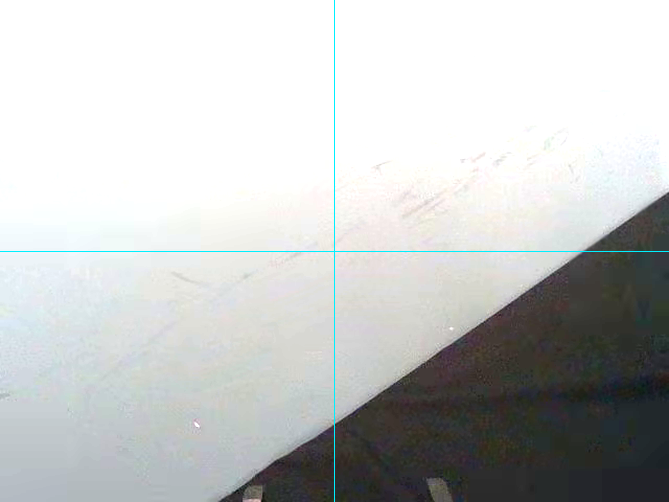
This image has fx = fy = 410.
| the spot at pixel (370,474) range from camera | 15.8in. |
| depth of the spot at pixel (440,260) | 19.4in. |
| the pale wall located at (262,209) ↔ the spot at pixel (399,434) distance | 10.8in. |
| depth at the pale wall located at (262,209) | 16.1in. |
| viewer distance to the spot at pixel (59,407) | 15.4in. |
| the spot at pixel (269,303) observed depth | 17.1in. |
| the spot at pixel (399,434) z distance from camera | 16.9in. |
